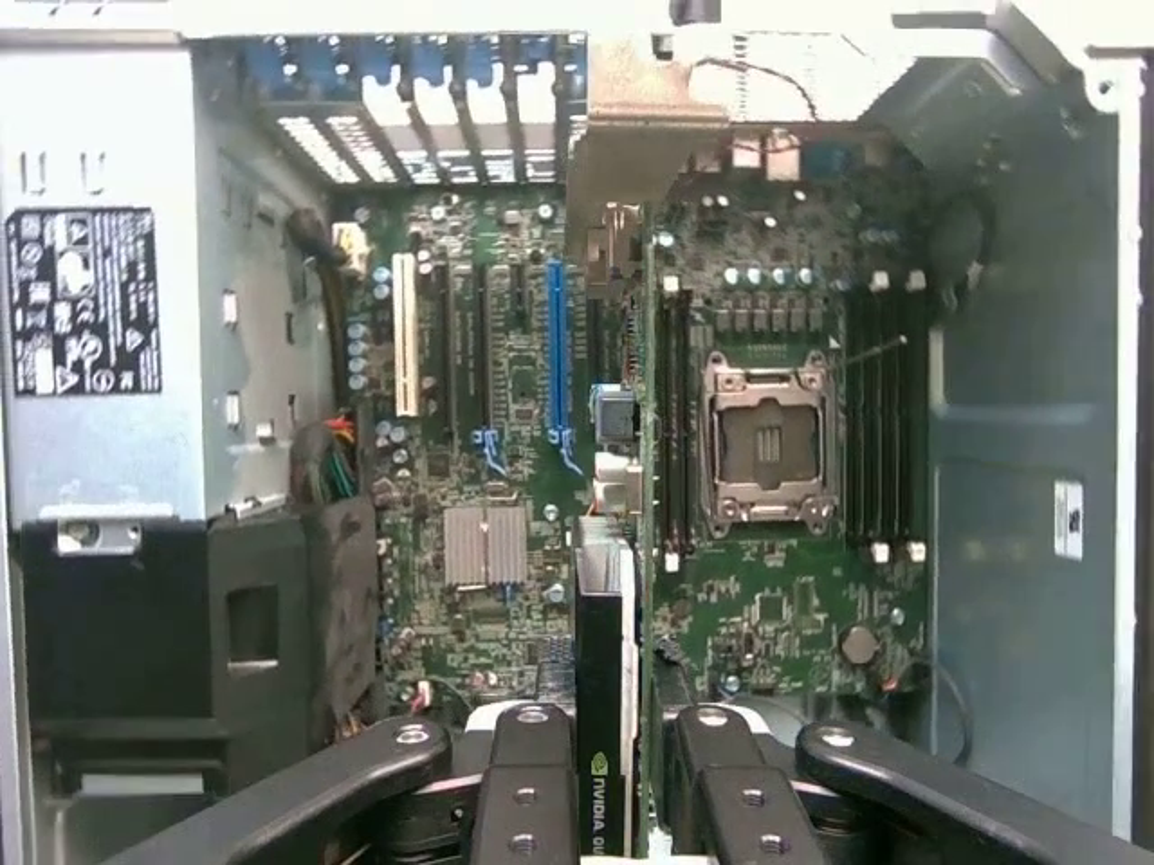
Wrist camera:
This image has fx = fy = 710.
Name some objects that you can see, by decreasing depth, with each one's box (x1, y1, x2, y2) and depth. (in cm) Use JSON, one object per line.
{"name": "black memory slot", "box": [900, 292, 929, 539], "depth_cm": 39.7}
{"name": "black memory slot", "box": [867, 294, 887, 539], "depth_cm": 39.6}
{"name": "black memory slot", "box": [844, 292, 867, 541], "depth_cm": 39.5}
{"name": "black memory slot", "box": [889, 294, 907, 541], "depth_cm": 39.5}
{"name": "black memory slot", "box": [875, 292, 893, 541], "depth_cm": 39.4}
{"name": "black memory slot", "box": [851, 294, 876, 541], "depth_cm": 39.3}
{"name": "black memory slot", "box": [656, 299, 678, 551], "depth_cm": 39.2}
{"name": "black memory slot", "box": [676, 290, 694, 557], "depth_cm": 39.1}
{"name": "green computer motherboard", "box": [348, 144, 927, 703], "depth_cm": 38.9}
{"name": "black memory slot", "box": [586, 299, 606, 384], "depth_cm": 38.6}
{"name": "black memory slot", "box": [472, 263, 492, 427], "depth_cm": 38.5}
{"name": "black memory slot", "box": [433, 263, 458, 440], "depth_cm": 38.5}
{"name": "black memory slot", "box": [510, 263, 530, 330], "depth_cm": 38.4}
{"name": "blue expansion slot", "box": [546, 260, 584, 476], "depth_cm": 38.2}
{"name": "white expansion slot", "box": [391, 254, 420, 416], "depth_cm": 37.7}

